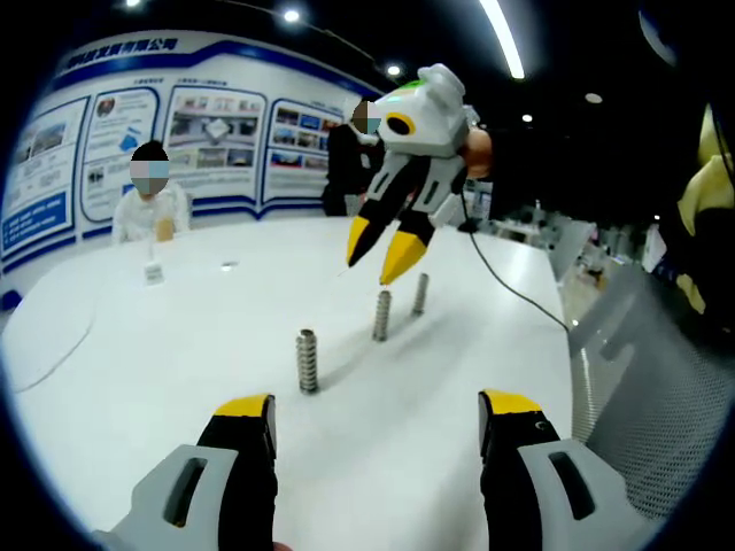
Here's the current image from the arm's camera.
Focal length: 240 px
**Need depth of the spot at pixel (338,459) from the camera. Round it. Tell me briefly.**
Roughly 13 centimeters from the viewpoint.

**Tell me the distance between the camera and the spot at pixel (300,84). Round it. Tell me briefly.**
182 centimeters from the camera.

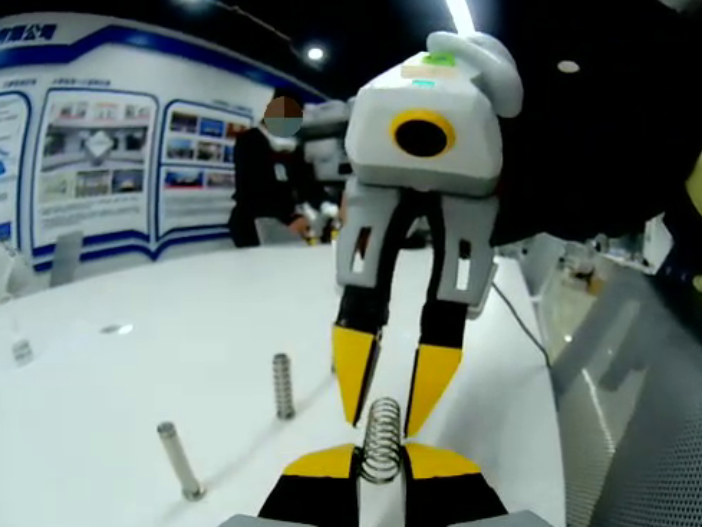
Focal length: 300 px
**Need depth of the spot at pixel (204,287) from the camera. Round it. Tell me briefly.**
Roughly 64 centimeters from the viewpoint.

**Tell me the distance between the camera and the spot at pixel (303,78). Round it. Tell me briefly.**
308 centimeters from the camera.

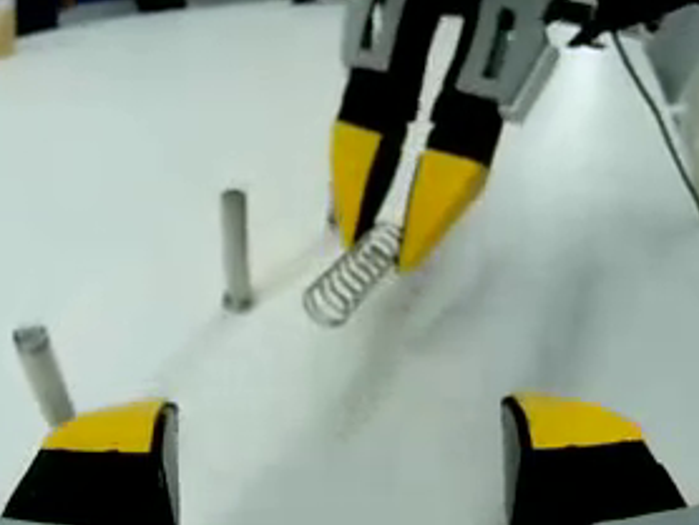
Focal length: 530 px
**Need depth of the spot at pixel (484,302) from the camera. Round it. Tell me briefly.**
Roughly 27 centimeters from the viewpoint.

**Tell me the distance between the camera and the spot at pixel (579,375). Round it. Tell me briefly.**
22 centimeters from the camera.

